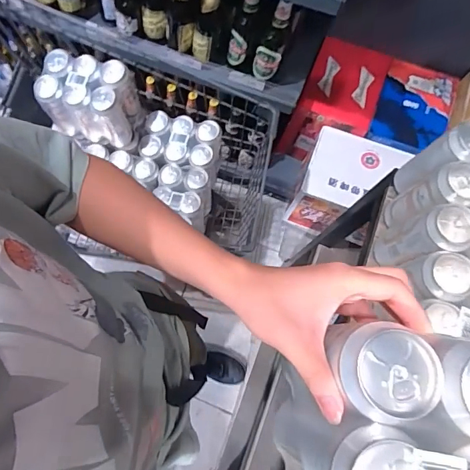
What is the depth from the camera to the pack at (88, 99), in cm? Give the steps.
Edges: (33, 87), (145, 114)
Actual size across the line of sight ≈ 26.9 cm
Size in the image = √((145 - 33)² + (114 - 87)²) = 115 px
Focal length ≈ 410 px
Distance = focal length · actual size / size in the image = 410 · 26.9 / 115 = 95.9 cm
